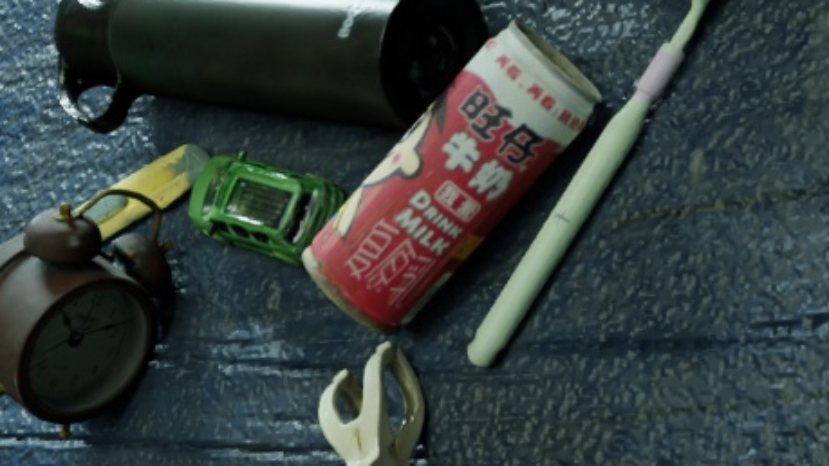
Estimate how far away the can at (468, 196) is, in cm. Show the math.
Opposite edges: (563, 55), (339, 307)
Real size: about 14.0 cm
Size in pixels = sqrt((563 - 339)^2 + (307 - 55)^2) = 337 px
Focal length: about 1660 px
Distance from the camera = focal length * real size / size in pixels = 1660 * 14.0 / 337 = 69.0 cm
